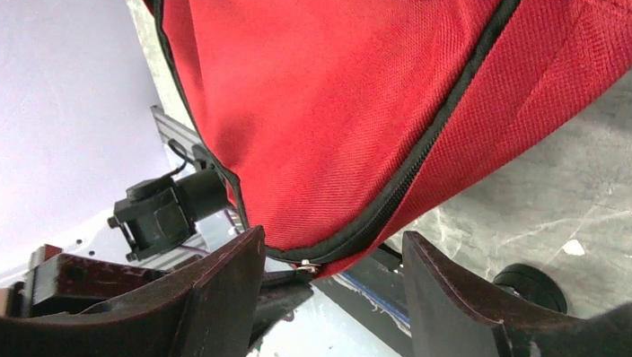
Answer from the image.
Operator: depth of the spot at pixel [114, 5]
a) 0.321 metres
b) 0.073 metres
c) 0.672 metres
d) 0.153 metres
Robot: c
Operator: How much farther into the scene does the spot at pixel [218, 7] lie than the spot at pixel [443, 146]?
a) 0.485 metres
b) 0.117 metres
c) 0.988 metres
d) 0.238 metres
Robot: b
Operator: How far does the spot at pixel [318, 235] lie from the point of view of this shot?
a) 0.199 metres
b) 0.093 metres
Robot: a
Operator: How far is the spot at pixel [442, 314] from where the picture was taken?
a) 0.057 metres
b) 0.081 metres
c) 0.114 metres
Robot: b
